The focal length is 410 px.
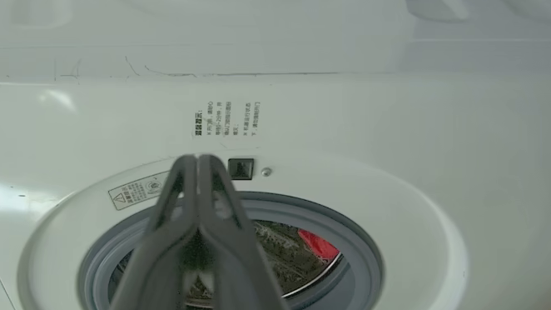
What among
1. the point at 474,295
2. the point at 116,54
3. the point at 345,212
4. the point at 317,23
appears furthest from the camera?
the point at 474,295

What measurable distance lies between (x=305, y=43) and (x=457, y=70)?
0.354 feet

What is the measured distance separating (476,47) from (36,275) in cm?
46.5

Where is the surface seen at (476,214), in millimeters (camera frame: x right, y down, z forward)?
(176, 53, 408)

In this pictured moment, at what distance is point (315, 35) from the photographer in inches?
13.66

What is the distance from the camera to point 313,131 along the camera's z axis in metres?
0.320

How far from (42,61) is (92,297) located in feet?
0.961

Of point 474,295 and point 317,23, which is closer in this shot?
point 317,23

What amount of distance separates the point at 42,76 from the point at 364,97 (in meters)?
0.227

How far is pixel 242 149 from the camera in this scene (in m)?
0.320

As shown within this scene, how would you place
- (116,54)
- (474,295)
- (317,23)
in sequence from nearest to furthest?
1. (116,54)
2. (317,23)
3. (474,295)

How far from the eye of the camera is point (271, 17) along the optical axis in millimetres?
375

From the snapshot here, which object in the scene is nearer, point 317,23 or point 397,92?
point 397,92

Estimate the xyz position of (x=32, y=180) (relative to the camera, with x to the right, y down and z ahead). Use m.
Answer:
(-0.197, 0.021, 0.306)

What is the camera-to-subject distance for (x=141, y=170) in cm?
33.9

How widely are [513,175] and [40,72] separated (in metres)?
0.387

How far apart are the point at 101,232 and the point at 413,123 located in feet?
0.954

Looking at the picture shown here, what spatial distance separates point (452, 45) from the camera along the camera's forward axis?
35.0 cm

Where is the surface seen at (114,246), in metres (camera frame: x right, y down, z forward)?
(-0.162, 0.092, 0.396)

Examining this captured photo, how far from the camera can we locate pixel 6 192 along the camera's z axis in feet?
1.019

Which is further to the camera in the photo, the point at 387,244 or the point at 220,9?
the point at 387,244

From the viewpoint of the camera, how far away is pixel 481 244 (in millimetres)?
439

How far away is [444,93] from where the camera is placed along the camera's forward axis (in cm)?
31.9
